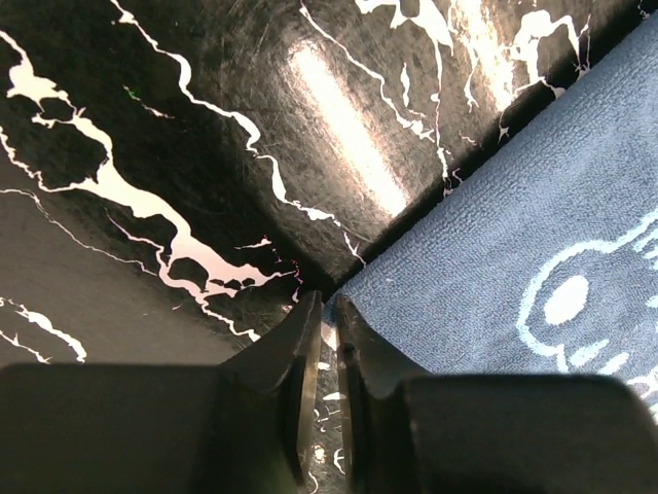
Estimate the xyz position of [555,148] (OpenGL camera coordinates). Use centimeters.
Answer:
(8.0, 3.6, -14.0)

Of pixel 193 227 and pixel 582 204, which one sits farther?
pixel 582 204

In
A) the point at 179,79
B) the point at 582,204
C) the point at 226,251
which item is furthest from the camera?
the point at 582,204

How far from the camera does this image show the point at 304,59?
4.44 inches

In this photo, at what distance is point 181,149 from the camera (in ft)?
0.376

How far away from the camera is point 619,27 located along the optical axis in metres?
0.135

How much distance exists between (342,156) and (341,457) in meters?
0.153

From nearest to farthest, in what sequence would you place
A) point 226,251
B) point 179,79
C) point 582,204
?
1. point 179,79
2. point 226,251
3. point 582,204

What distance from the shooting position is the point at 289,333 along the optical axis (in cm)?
10.9

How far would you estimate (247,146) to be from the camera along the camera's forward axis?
119 mm

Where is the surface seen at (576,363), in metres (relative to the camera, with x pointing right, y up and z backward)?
(0.127, -0.058, -0.205)

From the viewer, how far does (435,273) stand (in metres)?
0.153

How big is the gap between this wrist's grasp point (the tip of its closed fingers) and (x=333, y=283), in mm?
8

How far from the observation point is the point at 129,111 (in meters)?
0.107

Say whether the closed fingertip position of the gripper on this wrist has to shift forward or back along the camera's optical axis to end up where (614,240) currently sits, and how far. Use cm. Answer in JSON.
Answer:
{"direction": "forward", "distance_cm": 2.1}

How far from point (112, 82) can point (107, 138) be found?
1.5cm

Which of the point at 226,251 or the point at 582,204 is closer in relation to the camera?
the point at 226,251

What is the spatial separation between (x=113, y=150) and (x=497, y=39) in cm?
12.0

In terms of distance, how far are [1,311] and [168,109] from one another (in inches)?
3.20

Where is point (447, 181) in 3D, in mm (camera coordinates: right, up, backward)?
(42, 25, -144)

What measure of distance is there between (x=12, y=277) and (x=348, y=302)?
0.343 ft

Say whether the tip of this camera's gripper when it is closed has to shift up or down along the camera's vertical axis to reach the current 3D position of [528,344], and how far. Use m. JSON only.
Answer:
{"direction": "down", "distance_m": 0.025}

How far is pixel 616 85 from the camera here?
13.6 centimetres

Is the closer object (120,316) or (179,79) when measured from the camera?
(179,79)

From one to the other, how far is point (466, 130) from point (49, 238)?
135 mm

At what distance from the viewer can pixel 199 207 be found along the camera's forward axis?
0.124m

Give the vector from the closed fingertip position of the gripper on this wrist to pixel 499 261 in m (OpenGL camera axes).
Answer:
(0.069, 0.015, -0.009)
